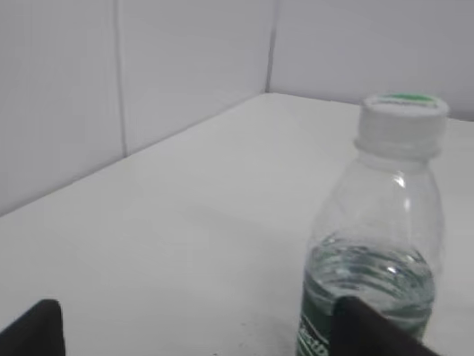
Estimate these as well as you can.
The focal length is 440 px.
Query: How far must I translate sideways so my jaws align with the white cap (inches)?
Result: right 3.5 inches
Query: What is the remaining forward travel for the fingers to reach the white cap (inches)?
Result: 3.1 inches
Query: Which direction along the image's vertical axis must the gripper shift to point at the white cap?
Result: up
